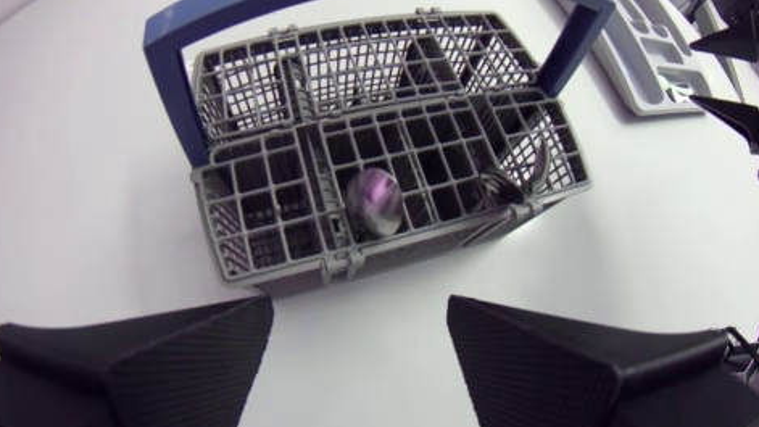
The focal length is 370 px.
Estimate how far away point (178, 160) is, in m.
0.305
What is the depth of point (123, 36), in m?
0.353
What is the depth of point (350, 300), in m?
0.278
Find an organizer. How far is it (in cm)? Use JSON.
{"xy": [651, 45], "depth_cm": 38.9}
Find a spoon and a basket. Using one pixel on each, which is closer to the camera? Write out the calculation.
Spoon: pixel (374, 198), depth ≈ 15.2 cm
Basket: pixel (263, 205), depth ≈ 18.2 cm
Comparison: 15.2 < 18.2
Answer: spoon
